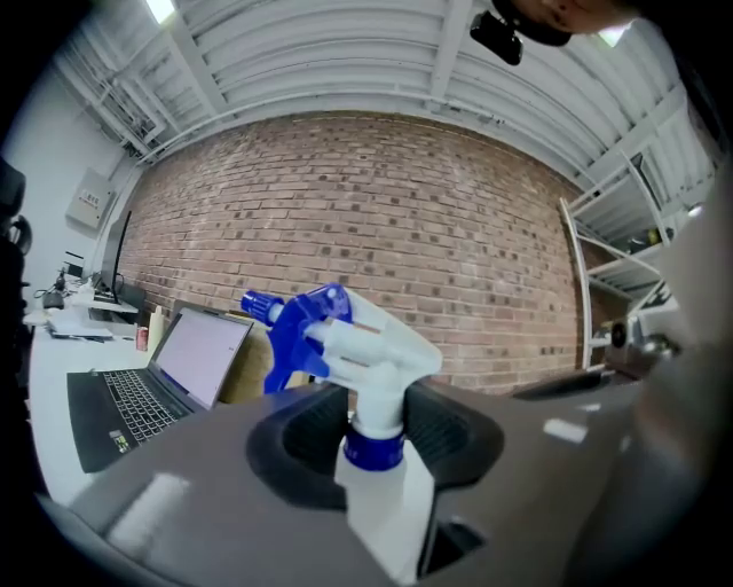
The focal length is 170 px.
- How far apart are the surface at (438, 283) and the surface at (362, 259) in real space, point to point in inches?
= 12.5
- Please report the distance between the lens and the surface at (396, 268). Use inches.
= 26.6
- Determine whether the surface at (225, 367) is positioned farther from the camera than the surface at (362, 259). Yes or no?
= No.
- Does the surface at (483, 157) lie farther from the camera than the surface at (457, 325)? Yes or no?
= Yes.
